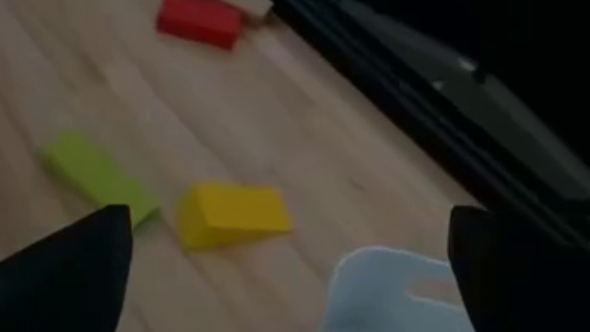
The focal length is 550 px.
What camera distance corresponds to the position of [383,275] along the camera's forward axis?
0.255 meters

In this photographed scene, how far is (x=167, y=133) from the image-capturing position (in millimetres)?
350

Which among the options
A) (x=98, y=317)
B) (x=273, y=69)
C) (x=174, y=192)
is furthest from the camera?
(x=273, y=69)

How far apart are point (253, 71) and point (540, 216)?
21.7 centimetres

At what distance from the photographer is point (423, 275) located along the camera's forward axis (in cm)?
25.2

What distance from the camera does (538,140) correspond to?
1.758 m

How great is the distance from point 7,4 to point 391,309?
1.100 feet

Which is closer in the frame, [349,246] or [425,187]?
[349,246]

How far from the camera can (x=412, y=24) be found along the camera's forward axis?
1887 millimetres

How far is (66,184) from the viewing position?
1.014 ft

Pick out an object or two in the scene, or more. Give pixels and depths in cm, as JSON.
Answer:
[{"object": "yellow block", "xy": [233, 211], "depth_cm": 30.8}, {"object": "green bar", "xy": [100, 177], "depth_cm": 30.1}, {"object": "red block", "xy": [199, 16], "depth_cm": 40.0}]

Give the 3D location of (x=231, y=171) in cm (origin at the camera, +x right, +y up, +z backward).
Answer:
(-4.0, -0.3, -34.6)

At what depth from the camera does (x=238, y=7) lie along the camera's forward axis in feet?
1.371

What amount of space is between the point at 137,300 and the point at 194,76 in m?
0.168

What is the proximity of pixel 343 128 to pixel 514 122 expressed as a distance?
1544 mm

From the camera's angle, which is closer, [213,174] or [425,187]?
[213,174]

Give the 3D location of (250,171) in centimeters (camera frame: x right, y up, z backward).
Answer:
(-2.9, -0.3, -35.0)

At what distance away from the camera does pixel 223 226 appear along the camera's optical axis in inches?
11.75
